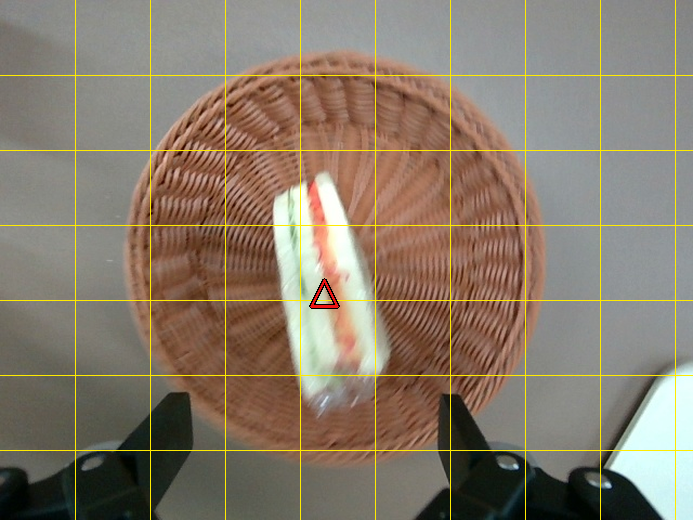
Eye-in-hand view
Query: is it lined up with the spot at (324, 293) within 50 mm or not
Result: yes
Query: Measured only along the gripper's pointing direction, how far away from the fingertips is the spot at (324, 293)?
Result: 89 mm
